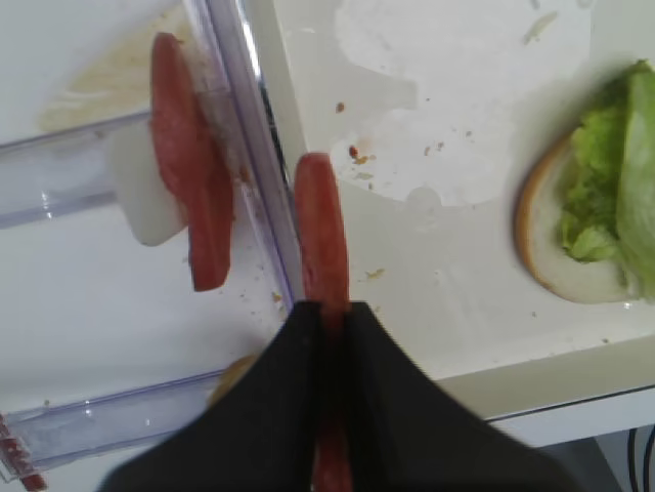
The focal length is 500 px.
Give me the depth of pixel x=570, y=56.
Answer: Somewhere near 202 millimeters.
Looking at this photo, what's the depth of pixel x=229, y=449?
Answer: Estimated at 61 millimeters.
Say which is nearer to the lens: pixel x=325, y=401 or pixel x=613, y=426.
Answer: Pixel x=325, y=401, I think.
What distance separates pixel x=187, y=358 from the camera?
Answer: 254 millimeters.
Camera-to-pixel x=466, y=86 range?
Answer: The depth is 205 millimeters.
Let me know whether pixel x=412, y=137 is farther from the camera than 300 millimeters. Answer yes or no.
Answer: no
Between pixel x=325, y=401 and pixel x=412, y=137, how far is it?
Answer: Close to 134 millimeters.
